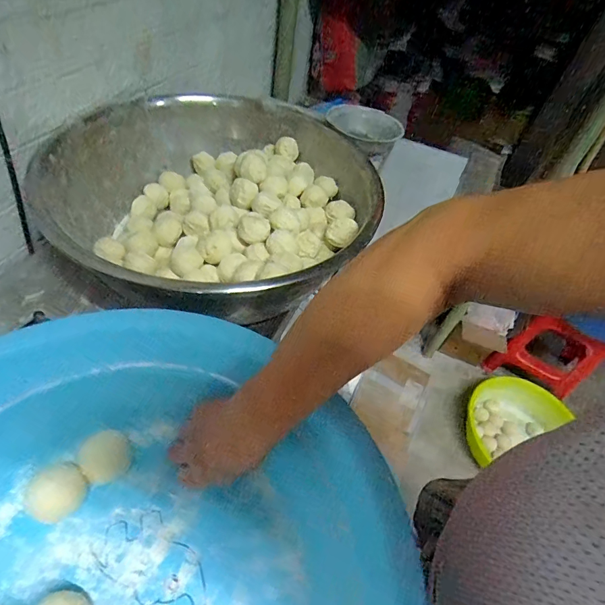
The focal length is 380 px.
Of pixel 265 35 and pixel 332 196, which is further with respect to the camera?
pixel 265 35

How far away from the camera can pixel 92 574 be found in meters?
0.420

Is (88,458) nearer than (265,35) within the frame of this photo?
Yes

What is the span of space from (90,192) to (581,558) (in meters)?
0.807

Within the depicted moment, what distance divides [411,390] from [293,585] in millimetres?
1507

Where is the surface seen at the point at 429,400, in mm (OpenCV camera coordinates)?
(600, 460, 1808)

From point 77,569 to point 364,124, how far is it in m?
1.215

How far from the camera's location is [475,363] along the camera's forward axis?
195.6 centimetres

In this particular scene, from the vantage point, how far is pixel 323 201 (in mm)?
731

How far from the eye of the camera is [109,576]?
420 millimetres

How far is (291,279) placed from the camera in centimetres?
49.6

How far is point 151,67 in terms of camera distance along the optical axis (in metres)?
0.798

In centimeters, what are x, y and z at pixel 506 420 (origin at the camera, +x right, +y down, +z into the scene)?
(92.1, 53.3, 173.6)

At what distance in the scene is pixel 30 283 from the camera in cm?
64.2

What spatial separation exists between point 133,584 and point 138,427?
0.171 meters

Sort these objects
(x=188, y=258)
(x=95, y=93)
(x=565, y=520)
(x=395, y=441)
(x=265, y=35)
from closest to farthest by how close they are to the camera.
(x=565, y=520)
(x=188, y=258)
(x=95, y=93)
(x=265, y=35)
(x=395, y=441)

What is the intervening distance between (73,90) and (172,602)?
0.751 m

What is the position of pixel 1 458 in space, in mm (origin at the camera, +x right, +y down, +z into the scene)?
(-340, 176, 434)

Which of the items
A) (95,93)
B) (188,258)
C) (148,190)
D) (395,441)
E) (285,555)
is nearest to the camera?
(285,555)

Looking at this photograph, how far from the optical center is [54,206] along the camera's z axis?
0.624 meters

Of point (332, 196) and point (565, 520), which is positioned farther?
point (332, 196)

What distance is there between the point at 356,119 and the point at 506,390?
1.420m

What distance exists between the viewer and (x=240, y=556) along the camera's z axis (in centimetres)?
44.3
